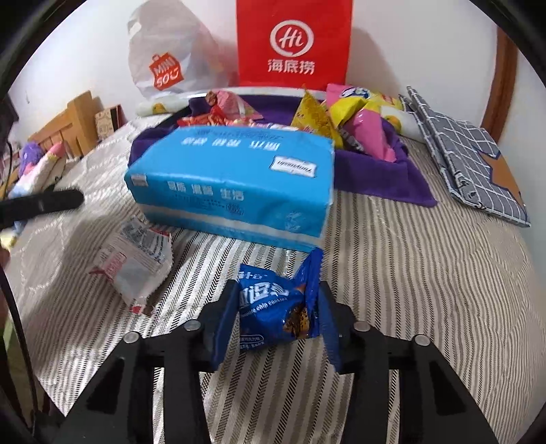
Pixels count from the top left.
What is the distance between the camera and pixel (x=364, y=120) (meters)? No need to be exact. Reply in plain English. Pixel (x=364, y=120) has a depth from the camera of 0.17 meters.
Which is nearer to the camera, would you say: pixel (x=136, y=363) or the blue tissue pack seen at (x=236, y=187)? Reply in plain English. Of pixel (x=136, y=363) and the blue tissue pack seen at (x=236, y=187), the lower depth value goes to pixel (x=136, y=363).
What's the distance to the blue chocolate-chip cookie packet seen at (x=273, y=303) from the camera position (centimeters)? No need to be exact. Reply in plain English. From the lens, the blue chocolate-chip cookie packet seen at (x=273, y=303) is about 10 centimeters away.
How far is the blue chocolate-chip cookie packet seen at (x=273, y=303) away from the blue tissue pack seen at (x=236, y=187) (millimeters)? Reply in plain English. As the crow flies, the blue chocolate-chip cookie packet seen at (x=273, y=303) to the blue tissue pack seen at (x=236, y=187) is 66 millimeters.
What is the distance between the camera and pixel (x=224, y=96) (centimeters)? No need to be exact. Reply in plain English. From the viewpoint of this photo, pixel (x=224, y=96) is 27 centimeters away.
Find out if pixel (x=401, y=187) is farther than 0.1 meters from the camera Yes.
